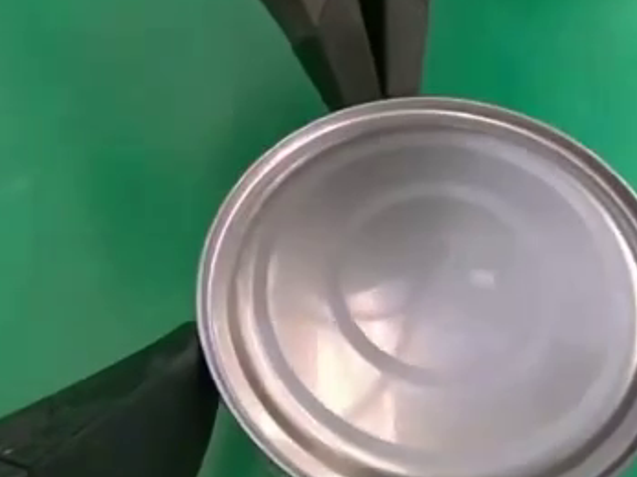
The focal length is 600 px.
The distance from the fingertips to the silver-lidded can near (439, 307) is 1.1 centimeters.
